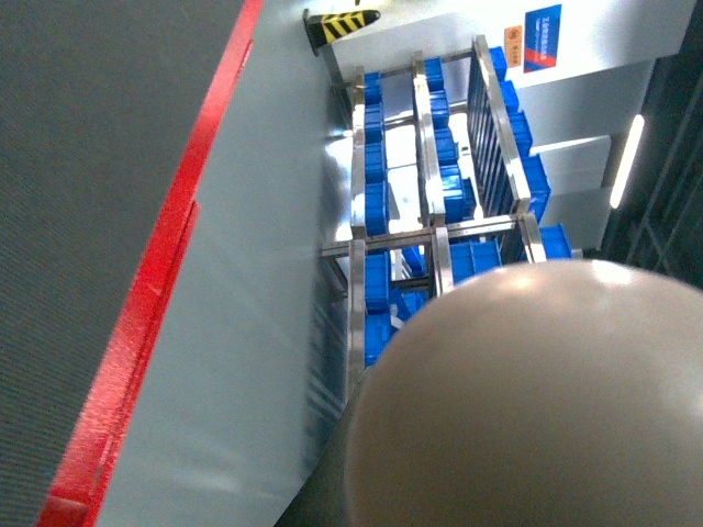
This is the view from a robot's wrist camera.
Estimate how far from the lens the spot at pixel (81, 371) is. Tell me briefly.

Seen from the camera, the spot at pixel (81, 371) lies at a depth of 9.6 in.

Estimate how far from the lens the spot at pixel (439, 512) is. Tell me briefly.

Seen from the camera, the spot at pixel (439, 512) lies at a depth of 2.8 in.

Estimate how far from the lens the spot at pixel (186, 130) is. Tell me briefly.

Seen from the camera, the spot at pixel (186, 130) lies at a depth of 14.9 in.

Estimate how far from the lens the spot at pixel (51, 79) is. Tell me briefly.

Seen from the camera, the spot at pixel (51, 79) lies at a depth of 9.9 in.

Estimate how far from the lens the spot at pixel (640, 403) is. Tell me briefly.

Seen from the camera, the spot at pixel (640, 403) lies at a depth of 2.7 in.

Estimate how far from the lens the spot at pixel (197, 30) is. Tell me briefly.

Seen from the camera, the spot at pixel (197, 30) lies at a depth of 16.5 in.

